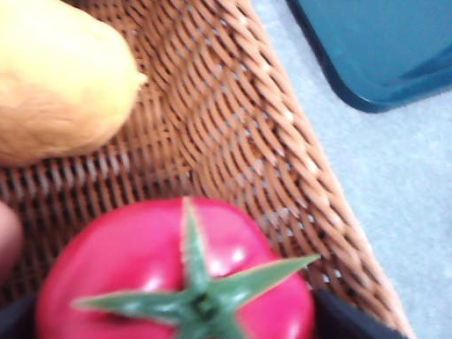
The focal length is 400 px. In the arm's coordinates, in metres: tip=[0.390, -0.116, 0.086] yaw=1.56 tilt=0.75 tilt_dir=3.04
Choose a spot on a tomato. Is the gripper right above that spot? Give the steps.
Tomato: pixel (172, 315)
Spot straight below the gripper: (180, 302)
Offset right in the picture ≈ -0.004 m
Offset up in the picture ≈ -0.007 m
Picture right, in the arm's axes = (cos(yaw), sin(yaw)) = (cos(1.56), sin(1.56)) = (0.011, 1.000)
Picture up, in the arm's axes = (-sin(yaw), cos(yaw)) = (-1.000, 0.011)
Move = offset right × picture right + offset up × picture up = -0.004 × (0.011, 1.000) + (-0.007) × (-1.000, 0.011) = (0.007, -0.004) m
New position = tip + move = (0.390, -0.116) + (0.007, -0.004) = (0.397, -0.120) m
Length of the move = √(0.007² + (-0.004)²) = 0.008 m
Lined up (within 0.02 m)? 0.008 < 0.02, so yes
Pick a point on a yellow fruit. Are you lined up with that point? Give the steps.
Yellow fruit: pixel (6, 79)
Spot straight below the gripper: (180, 302)
Offset right in the picture ≈ -0.058 m
Offset up in the picture ≈ 0.069 m
Picture right, in the arm's axes = (cos(yaw), sin(yaw)) = (cos(1.56), sin(1.56)) = (0.011, 1.000)
Picture up, in the arm's axes = (-sin(yaw), cos(yaw)) = (-1.000, 0.011)
Move = offset right × picture right + offset up × picture up = -0.058 × (0.011, 1.000) + 0.069 × (-1.000, 0.011) = (-0.070, -0.057) m
New position = tip + move = (0.390, -0.116) + (-0.070, -0.057) = (0.320, -0.173) m
Length of the move = √((-0.070)² + (-0.057)²) = 0.090 m
Lined up (within 0.02 m)? 0.090 ≥ 0.02, so no
